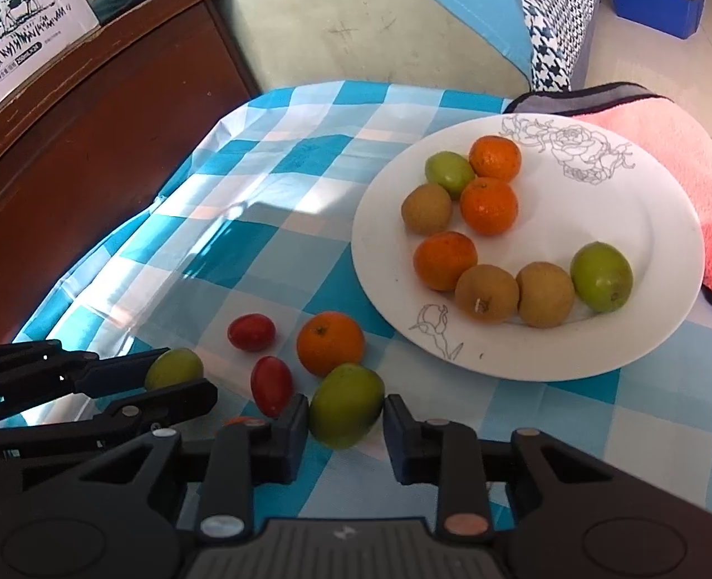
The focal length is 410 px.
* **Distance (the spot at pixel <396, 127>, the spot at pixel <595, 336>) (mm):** 247
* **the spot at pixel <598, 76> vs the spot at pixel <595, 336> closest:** spot at pixel <595, 336>
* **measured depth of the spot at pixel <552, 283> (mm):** 165
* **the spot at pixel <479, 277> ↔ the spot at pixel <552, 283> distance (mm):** 33
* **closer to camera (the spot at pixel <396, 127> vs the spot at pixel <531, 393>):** spot at pixel <531, 393>
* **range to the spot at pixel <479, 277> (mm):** 174
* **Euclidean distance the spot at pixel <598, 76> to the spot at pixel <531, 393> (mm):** 1125
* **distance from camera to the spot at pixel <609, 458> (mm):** 139
